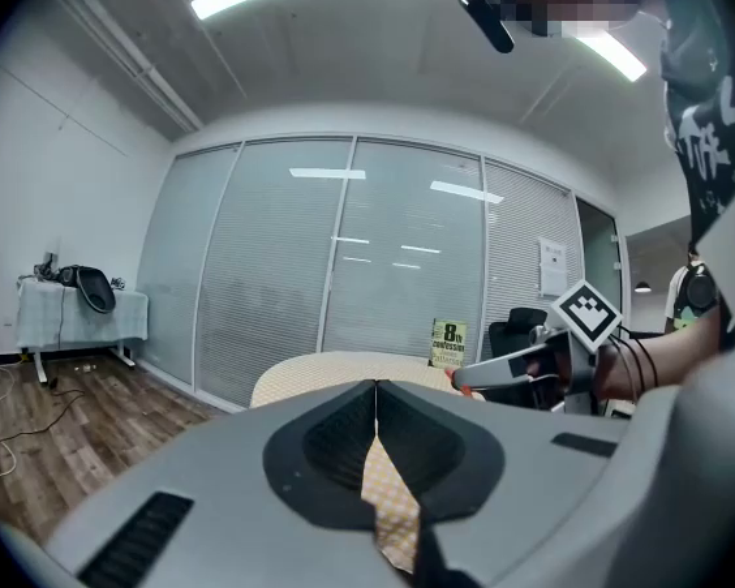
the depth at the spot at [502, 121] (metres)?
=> 1.367 metres
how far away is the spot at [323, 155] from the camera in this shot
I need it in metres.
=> 1.383 metres
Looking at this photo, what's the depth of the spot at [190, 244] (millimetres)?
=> 1358 millimetres
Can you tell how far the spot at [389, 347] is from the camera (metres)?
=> 1.275 metres
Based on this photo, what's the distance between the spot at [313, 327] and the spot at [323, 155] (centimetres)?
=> 136.2 centimetres
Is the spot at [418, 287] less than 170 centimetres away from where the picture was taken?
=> Yes
